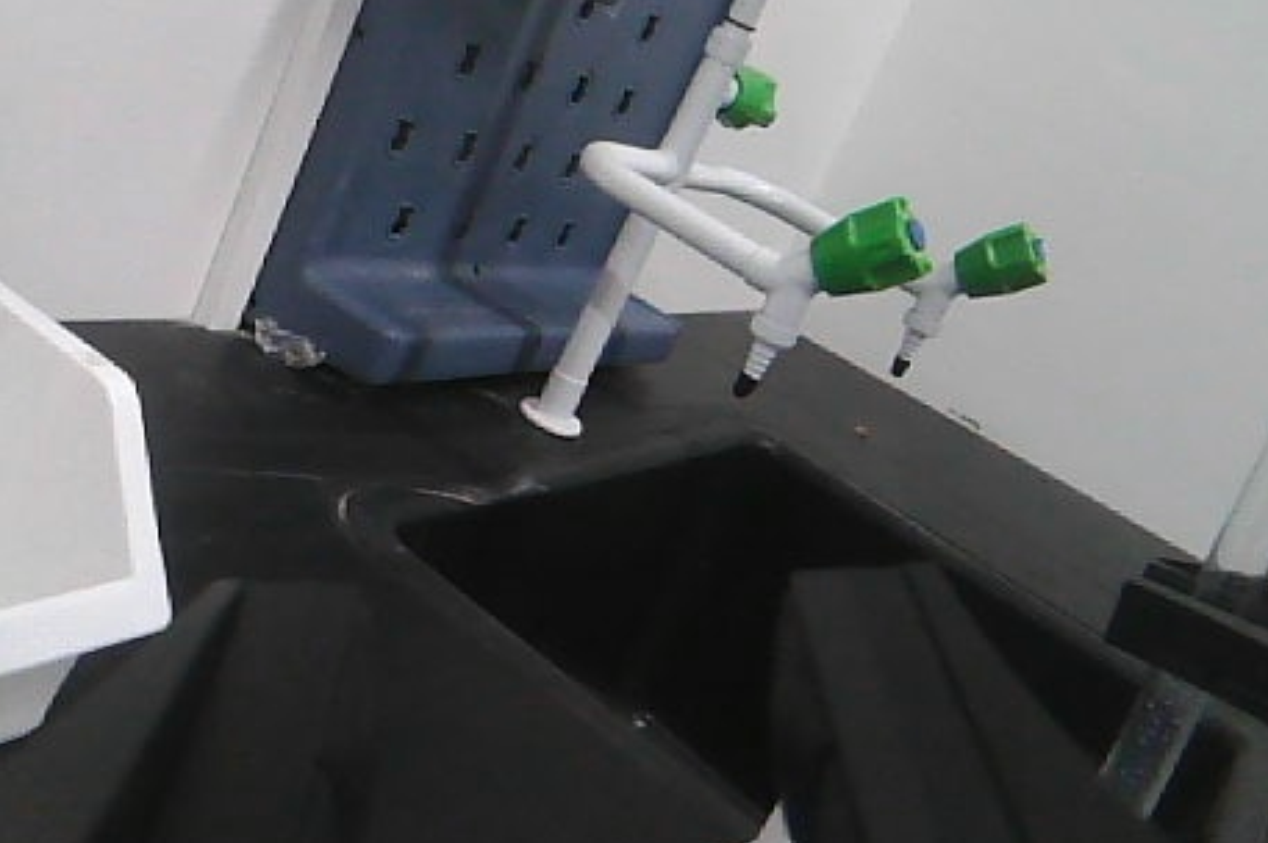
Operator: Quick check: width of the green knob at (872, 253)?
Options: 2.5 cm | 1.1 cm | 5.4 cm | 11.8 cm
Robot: 5.4 cm
